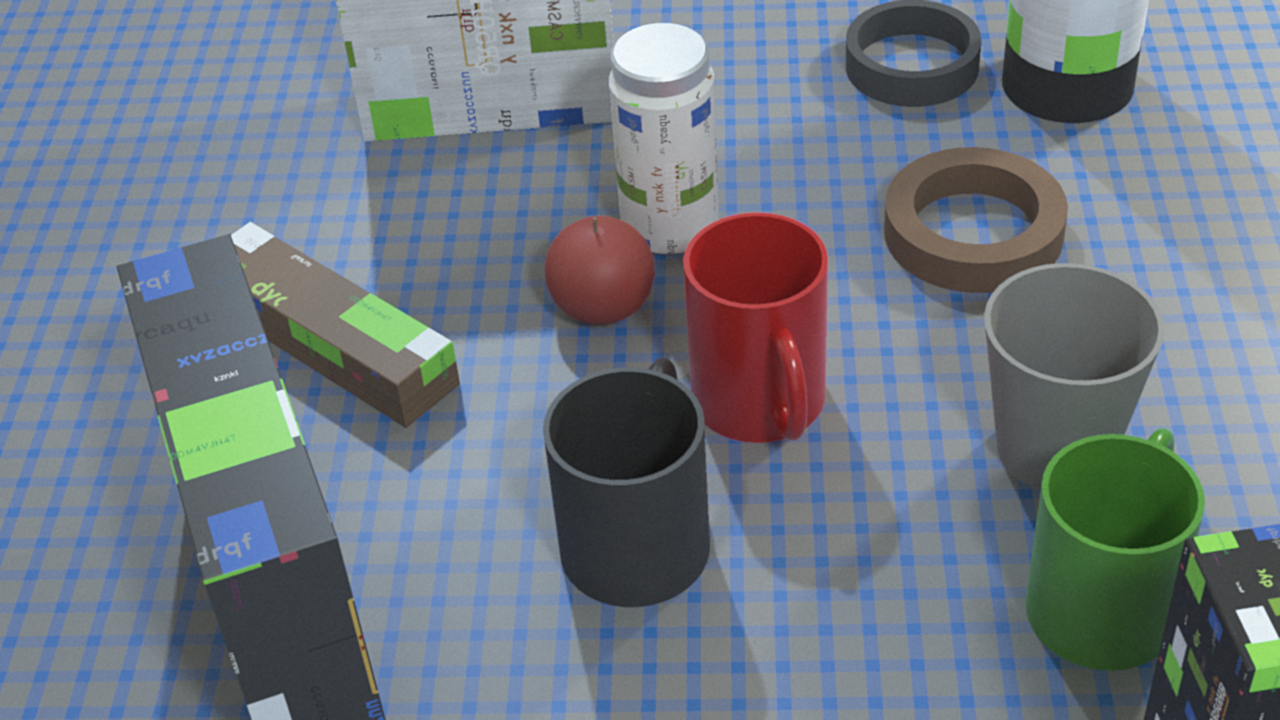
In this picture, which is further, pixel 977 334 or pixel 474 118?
pixel 474 118

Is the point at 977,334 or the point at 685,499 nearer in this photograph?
the point at 685,499

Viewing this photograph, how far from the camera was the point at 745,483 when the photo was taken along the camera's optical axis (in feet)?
3.365

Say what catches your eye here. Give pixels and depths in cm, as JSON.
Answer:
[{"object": "jar", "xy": [664, 134], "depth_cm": 109.0}]

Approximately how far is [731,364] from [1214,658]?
1.209ft

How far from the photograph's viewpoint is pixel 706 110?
43.12 inches

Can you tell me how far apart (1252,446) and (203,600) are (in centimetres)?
57.2

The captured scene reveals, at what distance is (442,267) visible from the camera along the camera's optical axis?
1.167 meters

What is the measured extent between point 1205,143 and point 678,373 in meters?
0.393

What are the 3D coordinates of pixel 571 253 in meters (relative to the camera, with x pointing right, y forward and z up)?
(-0.040, 1.085, 0.062)

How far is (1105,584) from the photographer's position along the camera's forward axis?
0.880 m

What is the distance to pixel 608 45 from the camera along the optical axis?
1.218 m

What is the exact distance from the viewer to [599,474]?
39.59 inches

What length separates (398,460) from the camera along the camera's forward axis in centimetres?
105.3

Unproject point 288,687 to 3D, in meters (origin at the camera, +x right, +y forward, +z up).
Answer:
(-0.160, 0.854, -0.149)

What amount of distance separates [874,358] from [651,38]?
228 millimetres

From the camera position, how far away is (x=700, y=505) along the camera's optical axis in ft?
3.111

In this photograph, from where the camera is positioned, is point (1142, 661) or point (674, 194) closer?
point (1142, 661)
